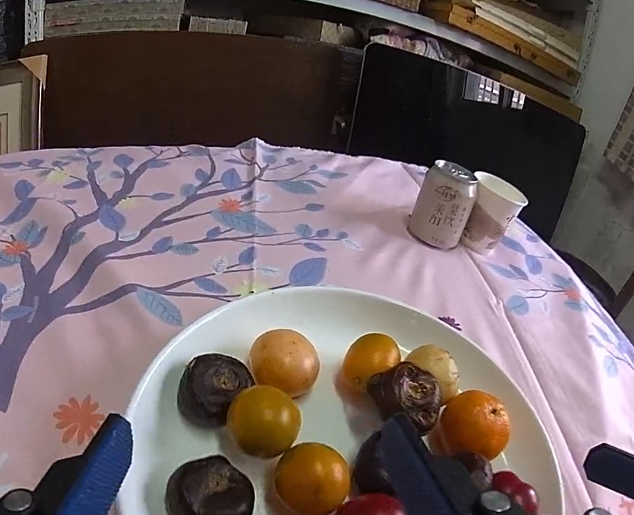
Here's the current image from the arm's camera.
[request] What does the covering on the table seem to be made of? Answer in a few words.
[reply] Printed fabric
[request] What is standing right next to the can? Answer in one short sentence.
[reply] A pale cup is right next to the can.
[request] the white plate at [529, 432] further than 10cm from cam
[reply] yes
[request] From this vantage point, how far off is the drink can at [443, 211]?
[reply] approximately 43.5cm
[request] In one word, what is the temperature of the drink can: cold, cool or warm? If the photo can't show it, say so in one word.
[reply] Unknown
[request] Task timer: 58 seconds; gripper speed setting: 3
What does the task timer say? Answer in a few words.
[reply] 58 seconds
